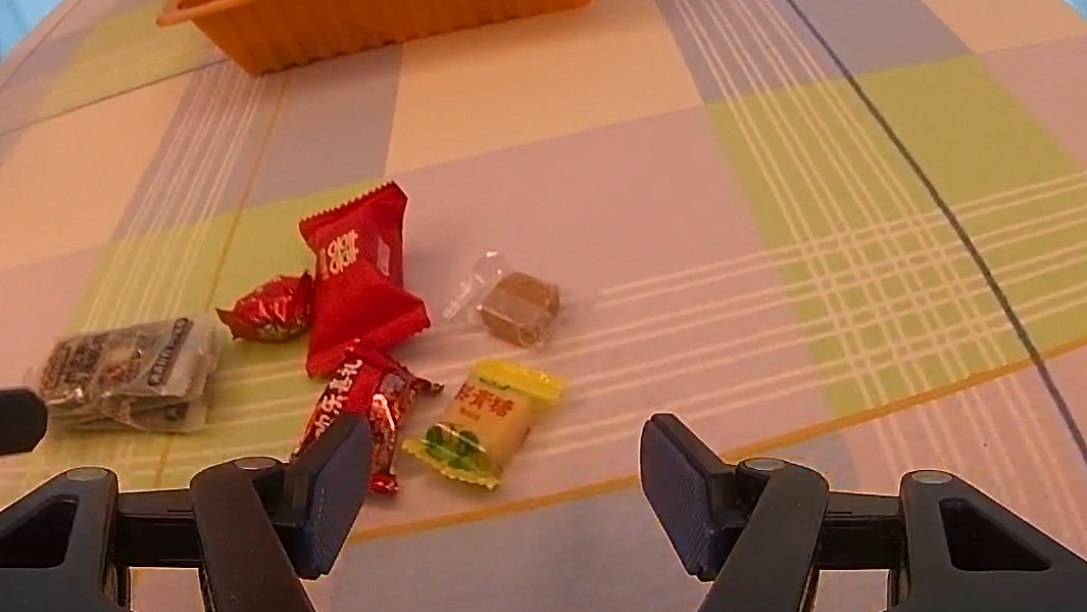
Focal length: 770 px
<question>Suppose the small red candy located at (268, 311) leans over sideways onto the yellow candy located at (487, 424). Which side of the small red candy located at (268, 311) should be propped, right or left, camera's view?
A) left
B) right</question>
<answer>B)</answer>
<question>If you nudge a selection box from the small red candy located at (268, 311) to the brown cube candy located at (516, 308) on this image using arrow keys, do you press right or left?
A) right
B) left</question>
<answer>A)</answer>
